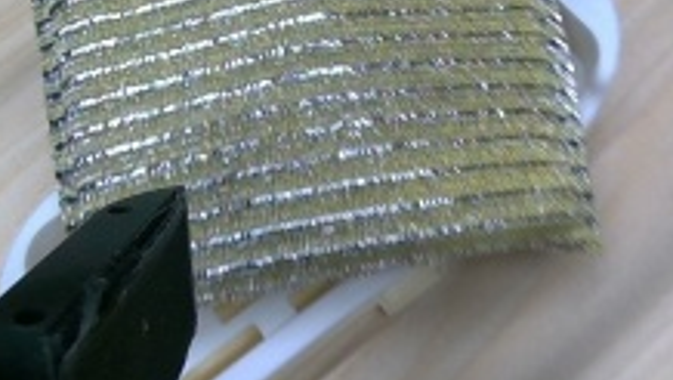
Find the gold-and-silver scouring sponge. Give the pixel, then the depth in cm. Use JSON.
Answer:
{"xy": [316, 84], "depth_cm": 14.7}

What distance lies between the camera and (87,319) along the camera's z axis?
0.07m

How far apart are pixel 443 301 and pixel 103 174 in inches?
3.38

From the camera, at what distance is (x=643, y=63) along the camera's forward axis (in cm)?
18.2

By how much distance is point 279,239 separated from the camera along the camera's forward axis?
142 mm

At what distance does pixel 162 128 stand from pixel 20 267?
1.93 inches

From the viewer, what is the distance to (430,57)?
0.485 ft

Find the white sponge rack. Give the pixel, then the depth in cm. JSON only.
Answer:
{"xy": [254, 363], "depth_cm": 15.7}

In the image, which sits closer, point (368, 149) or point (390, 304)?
point (368, 149)

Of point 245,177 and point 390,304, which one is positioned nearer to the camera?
point 245,177

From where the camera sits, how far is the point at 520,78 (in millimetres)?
146

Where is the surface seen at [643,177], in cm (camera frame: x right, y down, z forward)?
(8.2, -0.3, 17.3)

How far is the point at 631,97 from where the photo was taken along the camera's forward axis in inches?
7.08

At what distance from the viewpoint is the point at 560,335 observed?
0.16 metres

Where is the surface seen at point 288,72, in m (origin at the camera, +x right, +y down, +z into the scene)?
(-0.010, -0.026, 0.148)

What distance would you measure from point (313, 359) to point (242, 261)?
0.04 m

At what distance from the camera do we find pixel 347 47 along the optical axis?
14.9 centimetres

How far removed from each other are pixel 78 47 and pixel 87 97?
13mm
